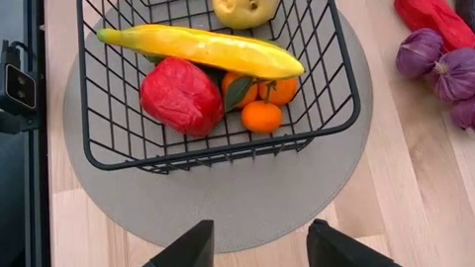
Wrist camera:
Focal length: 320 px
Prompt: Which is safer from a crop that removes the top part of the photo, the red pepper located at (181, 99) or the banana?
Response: The red pepper

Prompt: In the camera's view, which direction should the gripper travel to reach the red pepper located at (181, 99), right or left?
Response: Left

